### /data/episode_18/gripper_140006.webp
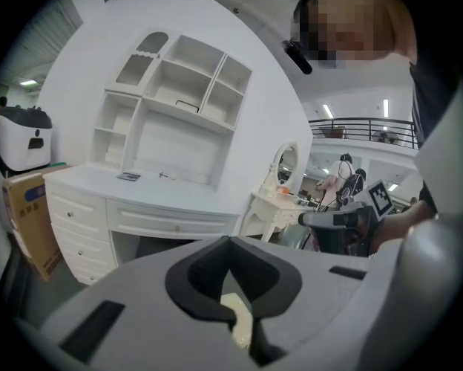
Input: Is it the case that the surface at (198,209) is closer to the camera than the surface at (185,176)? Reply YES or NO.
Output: YES
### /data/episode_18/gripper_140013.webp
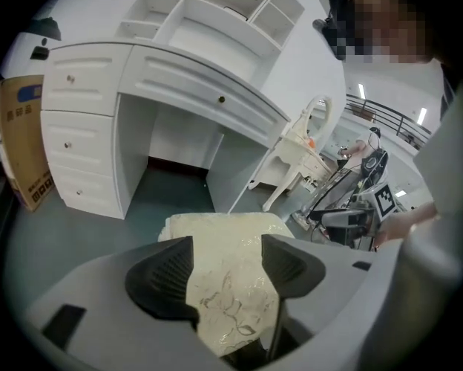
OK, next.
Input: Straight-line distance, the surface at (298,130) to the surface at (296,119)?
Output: 0.148 m
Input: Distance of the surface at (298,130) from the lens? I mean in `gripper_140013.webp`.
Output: 1.191 m
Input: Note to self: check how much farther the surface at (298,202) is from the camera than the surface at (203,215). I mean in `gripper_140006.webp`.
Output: 0.984 m
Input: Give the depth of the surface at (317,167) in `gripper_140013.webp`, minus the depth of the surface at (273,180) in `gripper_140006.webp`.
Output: -0.447 m
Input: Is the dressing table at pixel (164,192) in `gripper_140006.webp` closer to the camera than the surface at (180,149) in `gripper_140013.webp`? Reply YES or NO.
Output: YES
